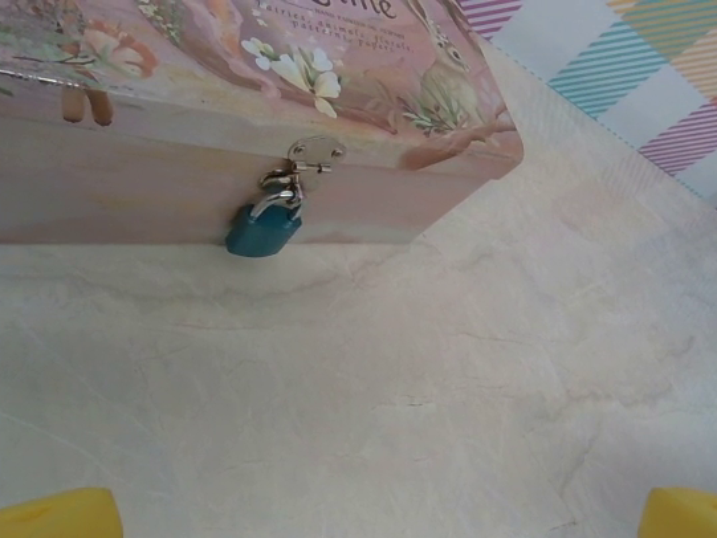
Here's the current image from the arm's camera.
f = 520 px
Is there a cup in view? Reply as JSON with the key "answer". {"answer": "no"}
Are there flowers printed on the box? Yes, the box has flowers printed on it.
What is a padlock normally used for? Locking things securely
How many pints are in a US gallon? 8 pints
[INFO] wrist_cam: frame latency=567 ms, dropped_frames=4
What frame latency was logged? The logged frame latency was 567 ms.
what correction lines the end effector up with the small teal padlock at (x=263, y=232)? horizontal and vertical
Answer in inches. 1.8 inches left and 0.5 inches up
